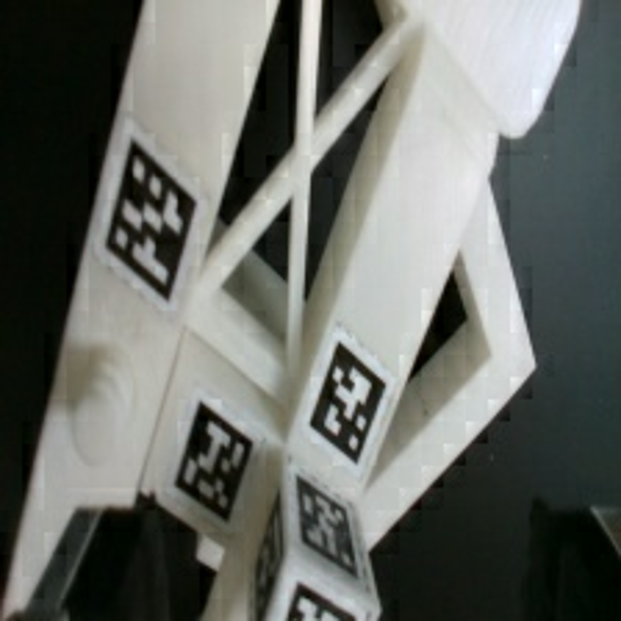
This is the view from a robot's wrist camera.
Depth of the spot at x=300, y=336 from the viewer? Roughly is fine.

15 cm

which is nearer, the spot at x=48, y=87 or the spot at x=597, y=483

the spot at x=48, y=87

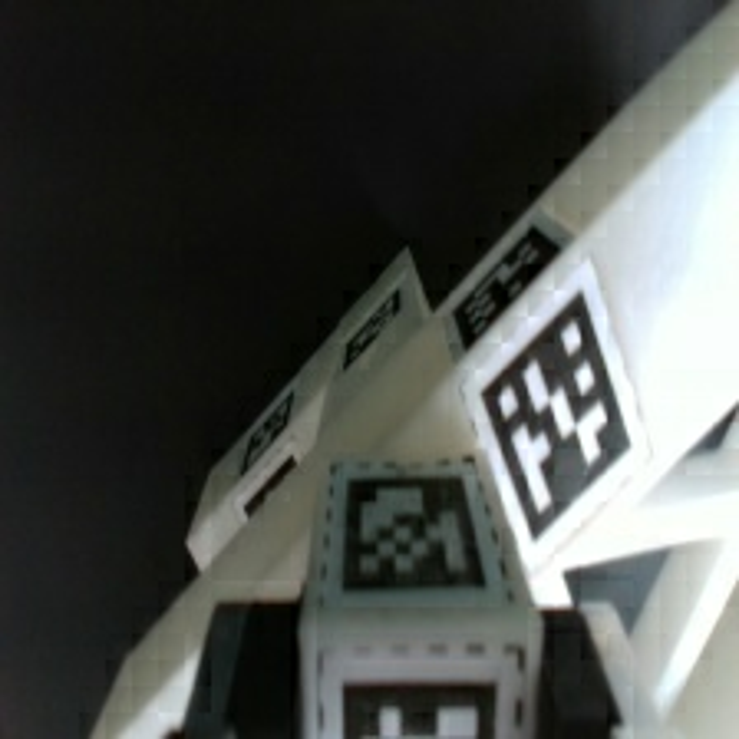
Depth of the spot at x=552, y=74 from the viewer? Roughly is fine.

18 cm

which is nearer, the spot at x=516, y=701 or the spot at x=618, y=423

the spot at x=516, y=701

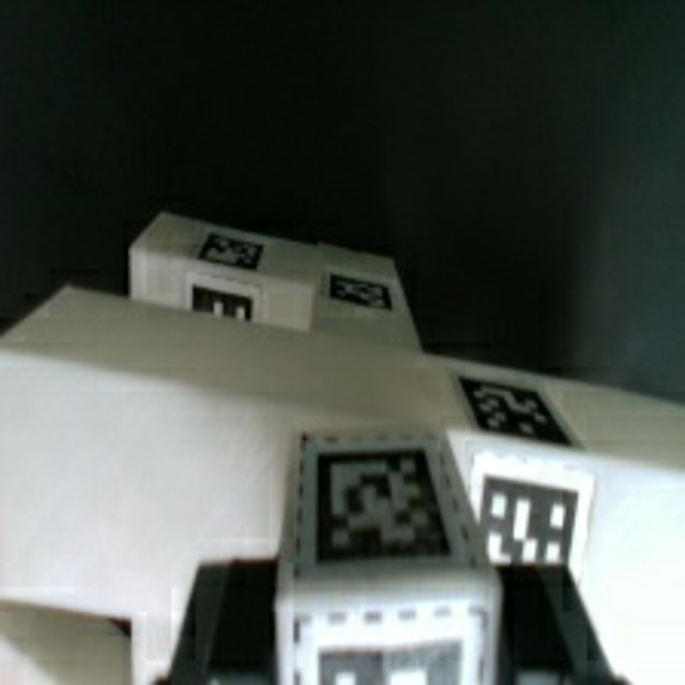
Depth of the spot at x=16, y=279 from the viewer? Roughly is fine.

19 cm

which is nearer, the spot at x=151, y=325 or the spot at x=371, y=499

the spot at x=371, y=499

